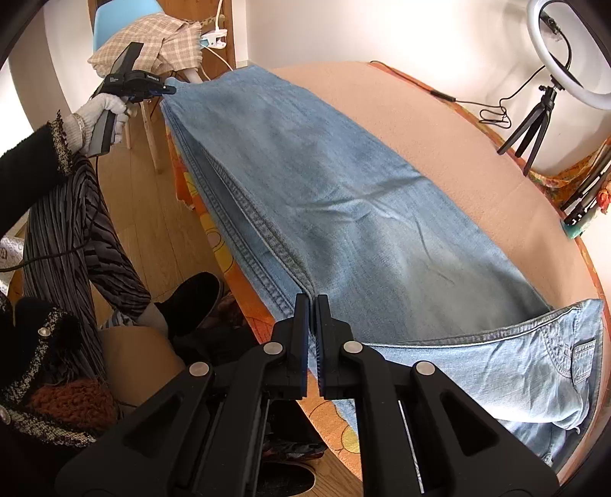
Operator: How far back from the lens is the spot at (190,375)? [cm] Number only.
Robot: 6.1
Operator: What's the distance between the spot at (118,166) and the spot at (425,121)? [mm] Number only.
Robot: 1330
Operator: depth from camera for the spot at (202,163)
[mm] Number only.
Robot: 235
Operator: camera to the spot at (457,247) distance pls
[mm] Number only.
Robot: 214
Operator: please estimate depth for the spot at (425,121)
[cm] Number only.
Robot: 35.9
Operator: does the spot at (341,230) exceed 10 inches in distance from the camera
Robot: No.
